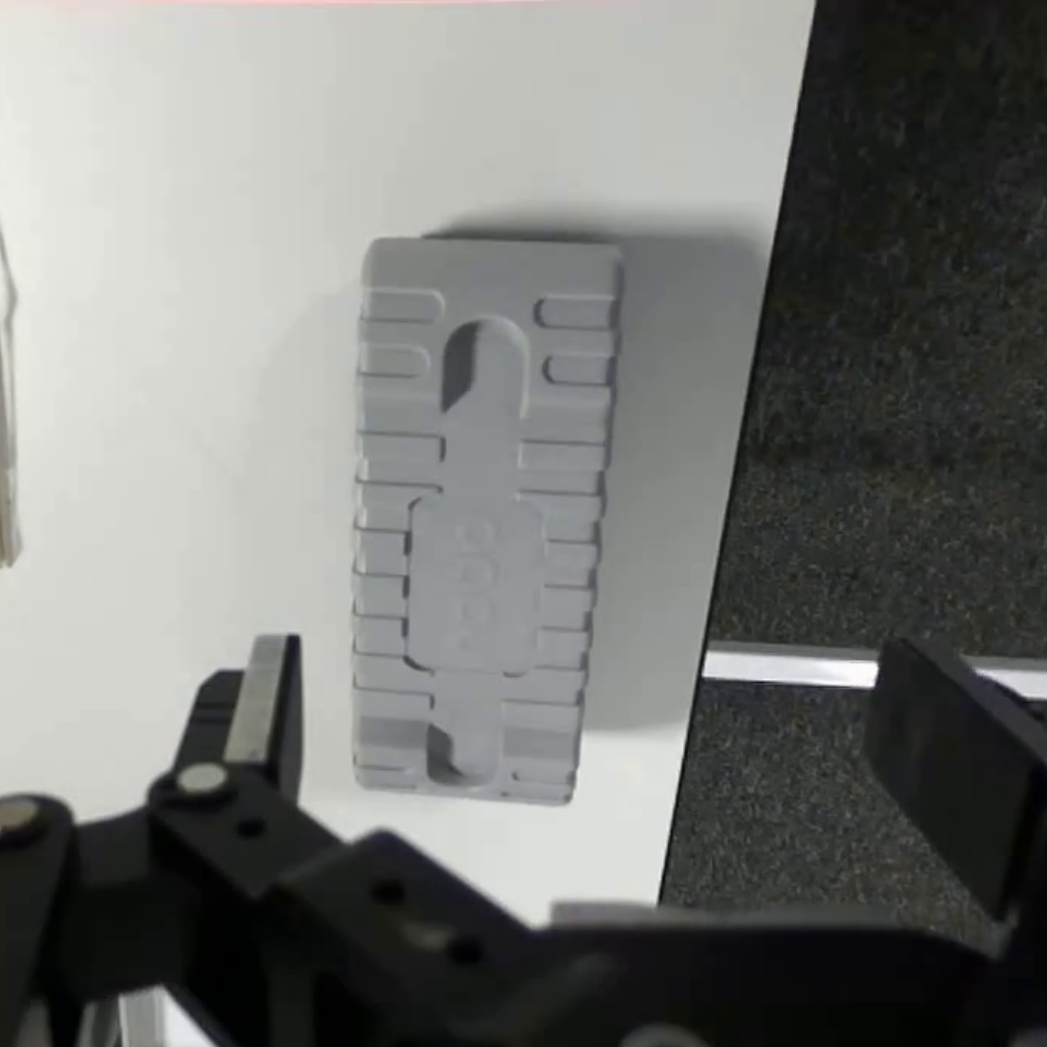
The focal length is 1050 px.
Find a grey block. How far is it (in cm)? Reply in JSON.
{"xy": [489, 311], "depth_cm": 21.2}
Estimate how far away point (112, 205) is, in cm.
25.7
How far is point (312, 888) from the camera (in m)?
0.090
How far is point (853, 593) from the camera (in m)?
1.052
